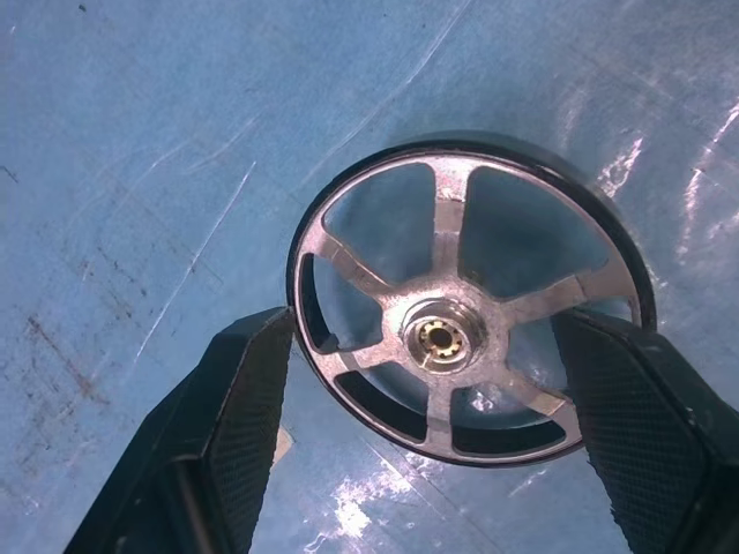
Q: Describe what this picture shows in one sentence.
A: A round, silver metal part with six spokes, a black rim and a brass-coloured centre sits between two black gripper fingers above a scuffed blue surface.
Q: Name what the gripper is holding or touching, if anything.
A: A spoked metal wheel-like part
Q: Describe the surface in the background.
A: A scratched, shiny blue surface
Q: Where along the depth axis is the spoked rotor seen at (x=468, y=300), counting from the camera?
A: Approx. 10.1 cm
